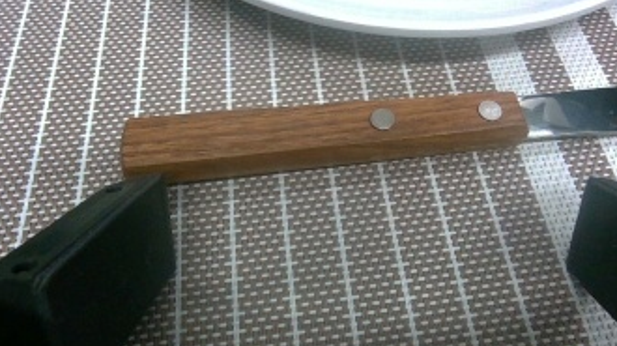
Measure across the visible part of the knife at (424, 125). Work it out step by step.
True size ≈ 1.4 cm
Opposite edges: (422, 97), (427, 153)
Size in the image = √((427 − 422)² + (153 − 97)²) = 56 px
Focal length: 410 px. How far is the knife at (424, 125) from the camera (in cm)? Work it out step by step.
Distance = focal length × true size / size in the image = 410 × 1.4 / 56 = 10.2 cm
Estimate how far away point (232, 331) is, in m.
0.09
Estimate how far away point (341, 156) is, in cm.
9.9
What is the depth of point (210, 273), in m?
0.09
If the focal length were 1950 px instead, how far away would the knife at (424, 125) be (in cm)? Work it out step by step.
Distance = focal length × true size / size in the image = 1950 × 1.4 / 56 = 48.8 cm
